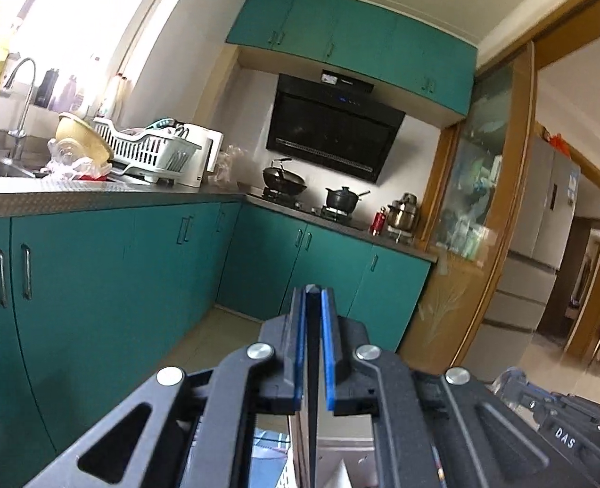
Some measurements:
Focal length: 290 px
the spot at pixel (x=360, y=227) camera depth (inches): 88
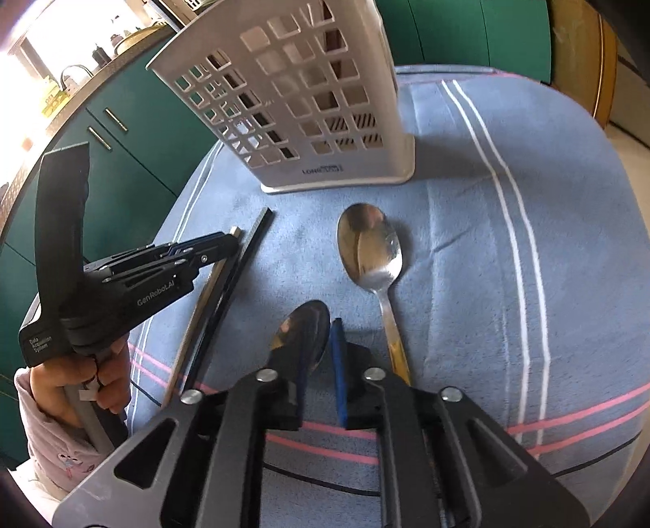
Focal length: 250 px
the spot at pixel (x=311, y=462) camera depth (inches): 4
